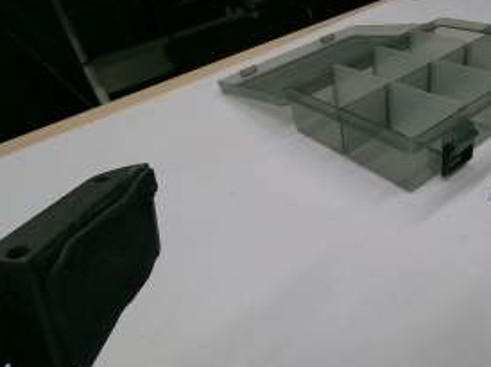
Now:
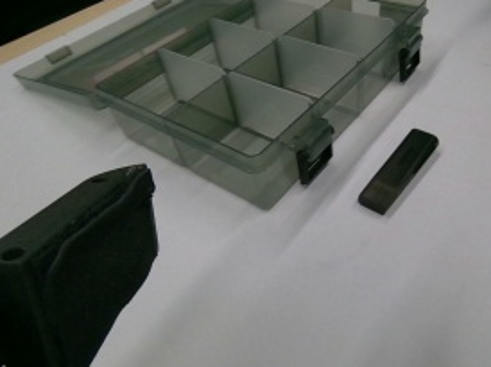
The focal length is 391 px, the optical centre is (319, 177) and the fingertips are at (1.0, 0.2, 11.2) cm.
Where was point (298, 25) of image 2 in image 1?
[450, 54]
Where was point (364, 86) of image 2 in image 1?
out of view
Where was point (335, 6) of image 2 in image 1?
[484, 41]
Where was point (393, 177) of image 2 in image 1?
out of view
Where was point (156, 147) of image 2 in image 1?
[322, 138]
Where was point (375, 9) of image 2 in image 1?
out of view
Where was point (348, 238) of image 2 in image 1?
[482, 220]
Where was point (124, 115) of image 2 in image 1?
[306, 108]
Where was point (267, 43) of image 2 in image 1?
[423, 65]
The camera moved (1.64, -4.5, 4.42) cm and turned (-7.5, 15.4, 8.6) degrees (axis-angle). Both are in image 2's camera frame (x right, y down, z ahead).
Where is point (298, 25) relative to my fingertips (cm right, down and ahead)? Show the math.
Match in image 1: (450, 54)
Lens distortion: small
Corrected for the turn = (450, 54) rotated by (7.5, -15.4, -8.6) degrees = (321, -9)
Disparity in y = -9 − 25 = -34 px
Pixels from centre = -9 − 177 = -186 px
Depth = (focal length × move down − pixels from centre × move ahead) / disparity = (391 × (-4.5) − (-186) × 4.42) / (-34) = (-1759.5 − (-822.12)) / (-34) = -937.38 / (-34) = 27.6 cm
Right of the camera = (x − centre x) × depth / focal length = (298 − 319) × 27.6 / 391 = -1.5 cm
Down from the camera = (y − centre y) × depth / focal length = (25 − 177) × 27.6 / 391 = -10.7 cm
From the fingertips = (right, down, depth) − fingertips = (-1.5, -10.7, 27.6) − (1.0, 0.2, 11.2) = (-2.5, -10.9, 16.4) cm
Would closing now pinch that exact spot? no
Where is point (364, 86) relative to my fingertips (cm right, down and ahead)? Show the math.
Match in image 1: out of view, so can't triangulate
Estimated depth ≈ 24.9 cm
Right of the camera = (x − centre x) × depth / focal length = (364 − 319) × 24.9 / 391 = 2.9 cm
Down from the camera = (y − centre y) × depth / focal length = (86 − 177) × 24.9 / 391 = -5.8 cm
From the fingertips = (right, down, depth) − fingertips = (2.9, -5.8, 24.9) − (1.0, 0.2, 11.2) = (1.9, -6.0, 13.7) cm
Would closing now pinch that exact spot? no
